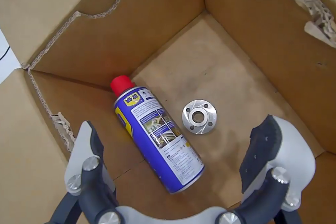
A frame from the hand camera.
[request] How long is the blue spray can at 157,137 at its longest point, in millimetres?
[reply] About 193 mm.
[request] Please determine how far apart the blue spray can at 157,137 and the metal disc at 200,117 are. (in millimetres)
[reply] About 85 mm.
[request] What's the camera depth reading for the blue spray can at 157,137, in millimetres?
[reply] About 217 mm.
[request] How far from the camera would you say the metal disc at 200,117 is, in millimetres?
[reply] About 264 mm.
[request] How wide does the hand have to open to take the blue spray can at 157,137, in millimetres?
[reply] About 63 mm.
